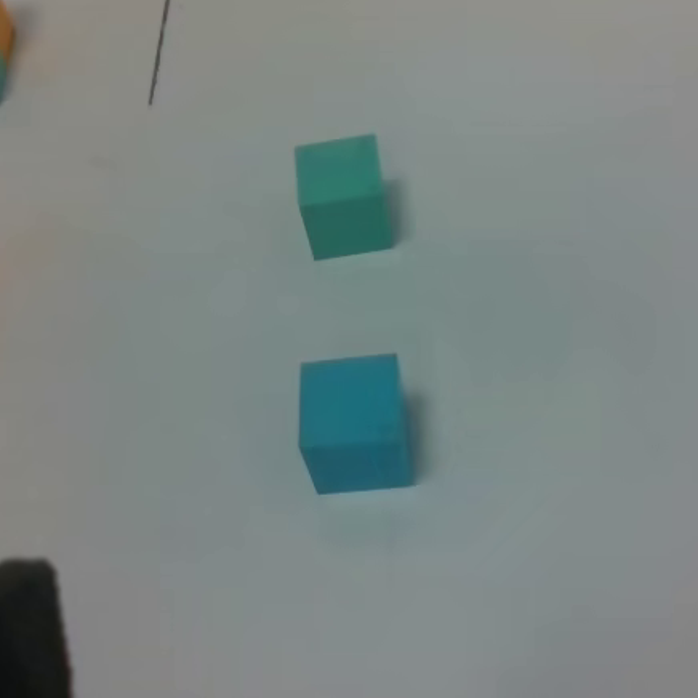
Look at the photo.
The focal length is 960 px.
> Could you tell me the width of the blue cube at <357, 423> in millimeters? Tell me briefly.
About 42 mm across.
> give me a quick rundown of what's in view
Two plain cubes, one teal-green and one blue, sit on a pale, mostly bare surface. There's a thin dark line near the top left, a bit of something orange and teal at the top-left edge, and a dark shape in the bottom-left corner.
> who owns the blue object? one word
Unknown
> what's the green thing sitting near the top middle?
It's a plain teal-green cube.
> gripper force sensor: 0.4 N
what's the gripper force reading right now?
0.4 N
